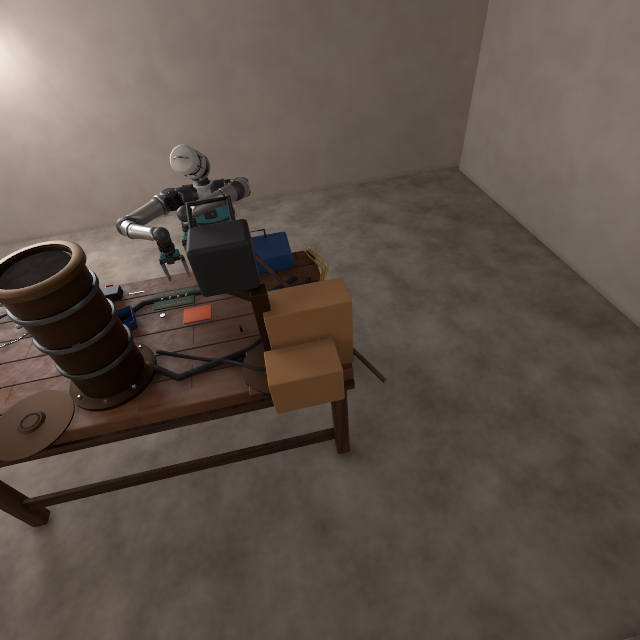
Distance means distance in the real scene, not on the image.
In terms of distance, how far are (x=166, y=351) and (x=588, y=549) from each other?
2.040m

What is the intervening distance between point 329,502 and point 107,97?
3.652m

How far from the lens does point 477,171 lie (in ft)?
13.171

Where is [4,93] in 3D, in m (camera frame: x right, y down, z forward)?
(-2.573, -1.847, 3.135)

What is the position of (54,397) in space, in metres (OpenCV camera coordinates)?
(-1.066, 0.311, 1.544)

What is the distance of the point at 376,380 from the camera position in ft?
7.905

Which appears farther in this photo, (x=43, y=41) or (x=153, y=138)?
(x=153, y=138)

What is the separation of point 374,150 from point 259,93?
1303mm

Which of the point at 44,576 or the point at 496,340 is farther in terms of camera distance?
the point at 496,340

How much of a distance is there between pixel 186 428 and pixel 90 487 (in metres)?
0.557

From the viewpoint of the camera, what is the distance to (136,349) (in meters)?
1.560

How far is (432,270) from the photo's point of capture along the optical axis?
313.1 centimetres

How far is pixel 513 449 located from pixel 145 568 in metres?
1.901

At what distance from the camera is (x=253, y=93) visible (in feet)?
11.489

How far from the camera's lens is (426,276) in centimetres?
308.3

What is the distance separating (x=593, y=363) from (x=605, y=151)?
55.01 inches

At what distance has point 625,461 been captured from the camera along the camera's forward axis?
6.370ft

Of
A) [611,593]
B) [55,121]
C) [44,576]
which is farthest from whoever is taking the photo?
[55,121]

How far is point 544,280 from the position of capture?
2.941 meters

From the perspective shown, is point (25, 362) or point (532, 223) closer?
point (25, 362)

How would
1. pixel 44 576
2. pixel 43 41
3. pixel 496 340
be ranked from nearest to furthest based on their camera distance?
pixel 44 576 < pixel 496 340 < pixel 43 41

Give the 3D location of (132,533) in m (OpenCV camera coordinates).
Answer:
(-0.918, 1.046, 1.883)

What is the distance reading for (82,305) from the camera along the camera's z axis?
124.1 centimetres
